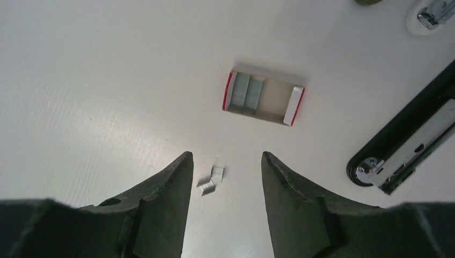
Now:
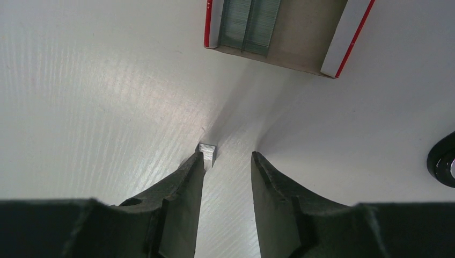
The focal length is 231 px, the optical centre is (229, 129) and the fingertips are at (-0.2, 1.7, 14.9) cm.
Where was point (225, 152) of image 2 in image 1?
[231, 172]
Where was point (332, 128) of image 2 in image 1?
[292, 155]
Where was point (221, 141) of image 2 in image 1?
[228, 164]
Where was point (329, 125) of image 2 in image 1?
[290, 153]
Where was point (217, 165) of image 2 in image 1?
[224, 181]
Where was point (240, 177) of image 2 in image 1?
[240, 189]
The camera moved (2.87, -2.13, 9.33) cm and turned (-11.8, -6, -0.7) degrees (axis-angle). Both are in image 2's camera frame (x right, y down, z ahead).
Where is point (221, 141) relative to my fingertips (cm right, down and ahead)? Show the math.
Same point in image 1: (228, 164)
Lens distortion: small
Without the rotation = (228, 164) rotated by (11.8, 6, 0.7) degrees = (252, 116)
Shift in x = 252 − 221 = 31 px
Pixels from centre = 252 − 229 = 23 px
Depth = (focal length × move right − pixels from centre × move ahead) ÷ shift = (231 × 2.87 − 23 × 9.33) ÷ 31 = (662.97 − 214.59) ÷ 31 = 448.38 ÷ 31 = 14.5 cm
Right of the camera = (x − centre x) × depth ÷ focal length = (221 − 229) × 14.5 ÷ 231 = -0.5 cm
Down from the camera = (y − centre y) × depth ÷ focal length = (141 − 129) × 14.5 ÷ 231 = 0.8 cm
Offset = (right, down, depth) − fingertips = (-0.5, 0.8, 14.5) − (-0.2, 1.7, 14.9) = (-0.3, -0.9, -0.4) cm
Would the fingertips close on that exact spot? yes
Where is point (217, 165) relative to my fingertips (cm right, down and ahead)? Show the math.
Same point in image 1: (224, 181)
Lens distortion: small
Without the rotation = (224, 181) rotated by (11.8, 6, 0.7) degrees = (248, 133)
Shift in y = 133 − 165 = -32 px
Pixels from centre = 133 − 129 = 4 px
Depth = (focal length × move down − pixels from centre × move ahead) ÷ shift = (231 × (-2.13) − 4 × 9.33) ÷ (-32) = (-492.03 − 37.32) ÷ (-32) = -529.35 ÷ (-32) = 16.5 cm
Right of the camera = (x − centre x) × depth ÷ focal length = (217 − 229) × 16.5 ÷ 231 = -0.9 cm
Down from the camera = (y − centre y) × depth ÷ focal length = (165 − 129) × 16.5 ÷ 231 = 2.6 cm
Offset = (right, down, depth) − fingertips = (-0.9, 2.6, 16.5) − (-0.2, 1.7, 14.9) = (-0.7, 0.9, 1.6) cm
Would the fingertips close on that exact spot? maybe
